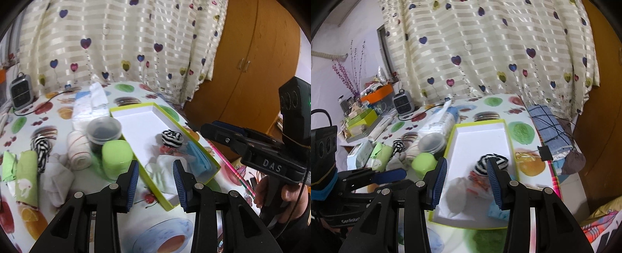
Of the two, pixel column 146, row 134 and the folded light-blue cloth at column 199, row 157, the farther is pixel column 146, row 134.
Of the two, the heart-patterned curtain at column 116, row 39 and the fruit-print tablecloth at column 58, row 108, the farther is the heart-patterned curtain.
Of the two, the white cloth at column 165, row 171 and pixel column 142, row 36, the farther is pixel column 142, row 36.
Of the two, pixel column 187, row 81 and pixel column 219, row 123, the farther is pixel column 187, row 81.
